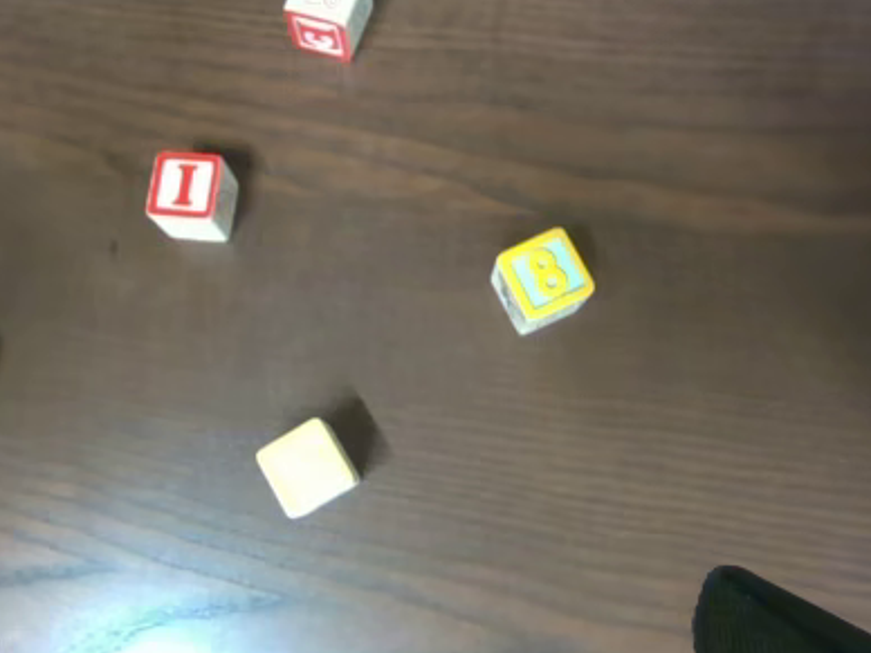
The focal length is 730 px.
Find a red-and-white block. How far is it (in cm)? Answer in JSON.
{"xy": [194, 182], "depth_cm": 31.4}
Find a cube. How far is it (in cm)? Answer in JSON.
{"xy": [304, 463], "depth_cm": 28.7}
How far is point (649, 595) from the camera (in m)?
0.289
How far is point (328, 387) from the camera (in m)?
0.322
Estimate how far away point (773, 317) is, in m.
0.301
